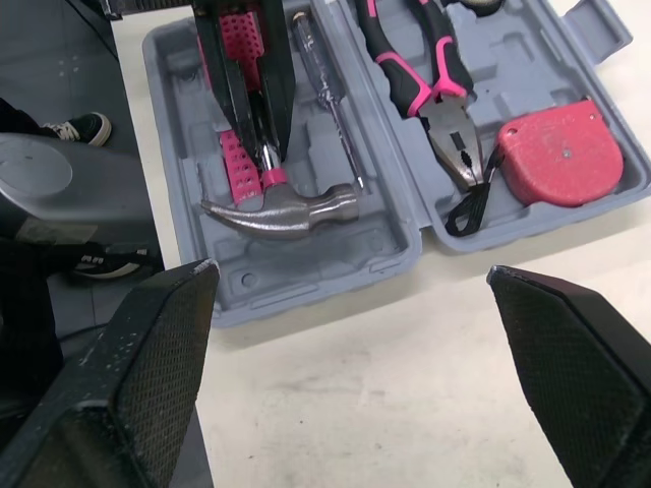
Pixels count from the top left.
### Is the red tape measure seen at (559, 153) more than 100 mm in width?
No

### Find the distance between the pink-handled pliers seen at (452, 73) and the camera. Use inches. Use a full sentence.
The camera sees the pink-handled pliers seen at (452, 73) at a depth of 8.9 in.

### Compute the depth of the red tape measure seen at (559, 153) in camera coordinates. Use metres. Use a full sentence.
Seen from the camera, the red tape measure seen at (559, 153) lies at a depth of 0.208 m.

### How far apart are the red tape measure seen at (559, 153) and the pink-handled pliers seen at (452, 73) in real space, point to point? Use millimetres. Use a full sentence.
As the crow flies, the red tape measure seen at (559, 153) to the pink-handled pliers seen at (452, 73) is 74 mm.

